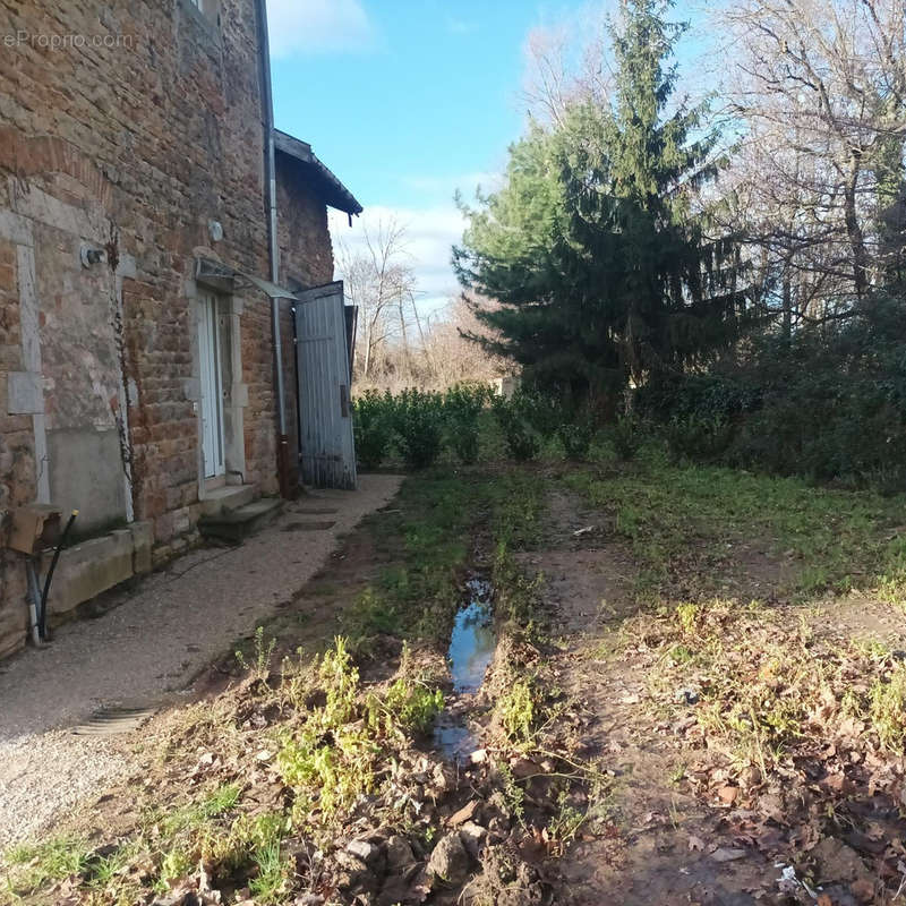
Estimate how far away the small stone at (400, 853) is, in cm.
257.0
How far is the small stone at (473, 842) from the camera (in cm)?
267.6
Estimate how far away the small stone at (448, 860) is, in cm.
253.3
